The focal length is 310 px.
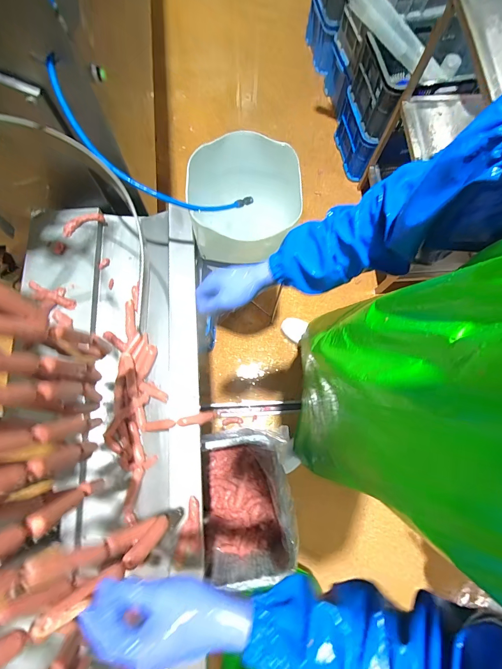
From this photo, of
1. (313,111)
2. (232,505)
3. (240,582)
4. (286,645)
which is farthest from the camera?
(313,111)

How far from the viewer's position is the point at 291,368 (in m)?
1.41

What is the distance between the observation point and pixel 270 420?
1.35 m

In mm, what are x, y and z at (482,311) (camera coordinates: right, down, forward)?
(164, -16, 218)

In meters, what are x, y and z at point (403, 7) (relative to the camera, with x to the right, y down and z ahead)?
(0.630, -1.346, 1.276)

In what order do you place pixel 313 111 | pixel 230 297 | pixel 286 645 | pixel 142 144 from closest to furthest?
pixel 286 645 < pixel 230 297 < pixel 142 144 < pixel 313 111

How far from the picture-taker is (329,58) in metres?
1.60

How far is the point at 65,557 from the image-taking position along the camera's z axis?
613 mm

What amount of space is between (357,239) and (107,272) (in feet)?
2.37

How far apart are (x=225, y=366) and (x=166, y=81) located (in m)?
1.75

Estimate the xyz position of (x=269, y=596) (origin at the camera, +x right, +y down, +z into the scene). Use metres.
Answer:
(0.020, 0.270, 0.317)

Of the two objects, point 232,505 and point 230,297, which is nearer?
point 230,297

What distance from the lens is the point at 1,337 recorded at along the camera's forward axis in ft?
1.12

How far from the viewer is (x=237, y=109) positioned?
1672 millimetres

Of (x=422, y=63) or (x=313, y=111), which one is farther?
(x=313, y=111)

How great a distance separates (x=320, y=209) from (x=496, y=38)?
862mm

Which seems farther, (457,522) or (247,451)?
(247,451)

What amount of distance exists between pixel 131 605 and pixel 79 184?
122.7 cm

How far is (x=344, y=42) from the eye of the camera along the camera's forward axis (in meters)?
1.50

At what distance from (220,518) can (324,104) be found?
2115 mm

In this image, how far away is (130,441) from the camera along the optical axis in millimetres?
753

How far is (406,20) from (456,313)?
1.75 meters

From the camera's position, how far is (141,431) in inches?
30.00
